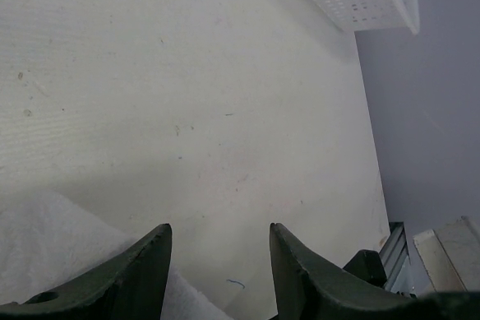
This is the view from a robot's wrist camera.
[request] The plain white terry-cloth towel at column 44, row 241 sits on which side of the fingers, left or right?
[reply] Left
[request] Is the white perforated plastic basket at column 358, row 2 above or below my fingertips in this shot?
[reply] Above
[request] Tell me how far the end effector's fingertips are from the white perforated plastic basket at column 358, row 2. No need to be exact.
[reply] 39 centimeters
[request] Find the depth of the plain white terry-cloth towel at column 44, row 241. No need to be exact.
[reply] 15 centimeters
